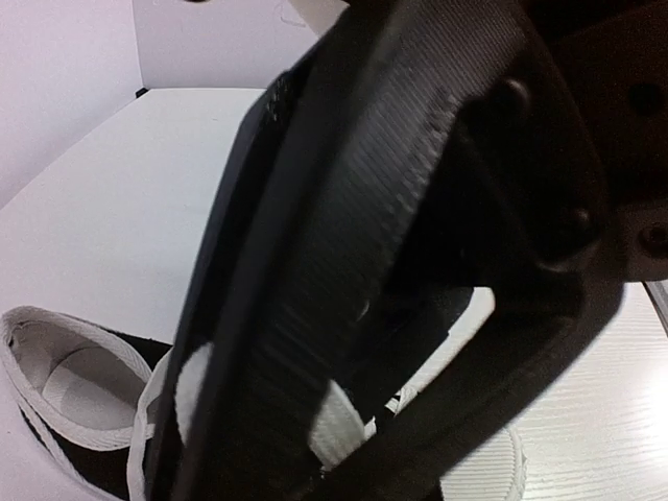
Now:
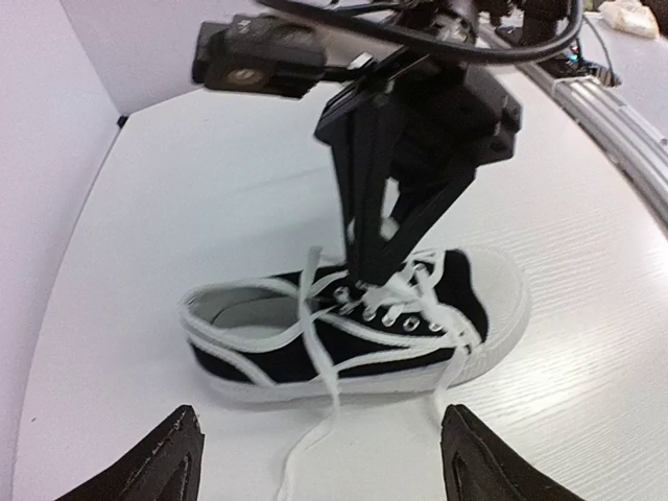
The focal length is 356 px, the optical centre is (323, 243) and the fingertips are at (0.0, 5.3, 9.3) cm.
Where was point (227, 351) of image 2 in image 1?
[34, 414]
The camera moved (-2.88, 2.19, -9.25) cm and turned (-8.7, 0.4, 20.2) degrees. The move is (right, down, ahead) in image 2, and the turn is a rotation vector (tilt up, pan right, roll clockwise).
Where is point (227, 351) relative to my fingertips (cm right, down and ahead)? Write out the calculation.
Match in image 1: (34, 414)
Lens distortion: too large to triangulate
Estimated depth ≈ 19.7 cm
Right of the camera ≈ -5.7 cm
Down from the camera ≈ 6.3 cm
From the fingertips = (right, down, depth) - fingertips = (-5.7, 6.3, 19.7) - (0.0, 5.3, 9.3) = (-5.7, 1.0, 10.4) cm
Is that point where the fingertips would close? no
